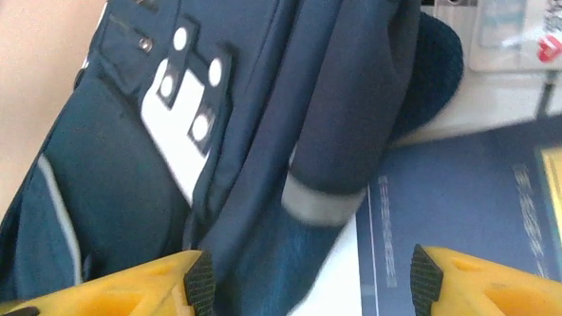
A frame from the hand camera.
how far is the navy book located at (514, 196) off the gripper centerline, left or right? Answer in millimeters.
81 right
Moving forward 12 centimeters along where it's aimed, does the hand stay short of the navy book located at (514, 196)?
No
